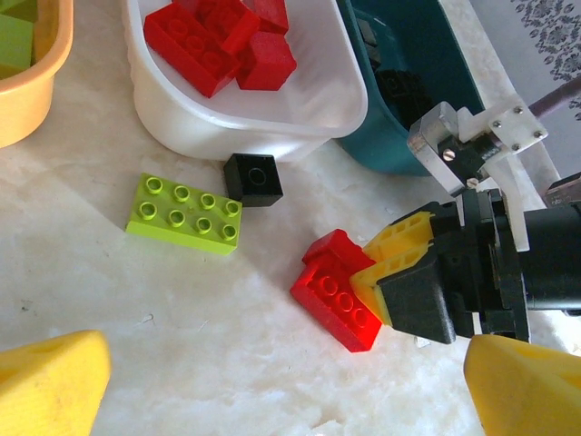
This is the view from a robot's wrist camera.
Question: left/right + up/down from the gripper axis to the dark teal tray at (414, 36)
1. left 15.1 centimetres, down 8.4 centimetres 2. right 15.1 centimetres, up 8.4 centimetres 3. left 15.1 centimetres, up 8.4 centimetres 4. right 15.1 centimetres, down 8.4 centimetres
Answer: 2. right 15.1 centimetres, up 8.4 centimetres

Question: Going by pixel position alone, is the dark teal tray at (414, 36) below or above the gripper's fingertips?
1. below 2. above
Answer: 2. above

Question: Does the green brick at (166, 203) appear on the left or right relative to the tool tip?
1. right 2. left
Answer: 2. left

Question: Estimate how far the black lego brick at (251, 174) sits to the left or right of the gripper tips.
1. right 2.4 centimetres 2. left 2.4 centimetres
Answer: 2. left 2.4 centimetres

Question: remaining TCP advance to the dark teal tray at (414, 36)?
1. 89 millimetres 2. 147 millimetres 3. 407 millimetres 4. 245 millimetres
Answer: 3. 407 millimetres

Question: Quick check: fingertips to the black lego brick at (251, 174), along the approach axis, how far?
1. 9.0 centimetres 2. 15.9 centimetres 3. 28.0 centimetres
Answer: 2. 15.9 centimetres

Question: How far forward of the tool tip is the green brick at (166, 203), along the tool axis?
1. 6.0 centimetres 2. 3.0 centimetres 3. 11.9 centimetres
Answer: 3. 11.9 centimetres

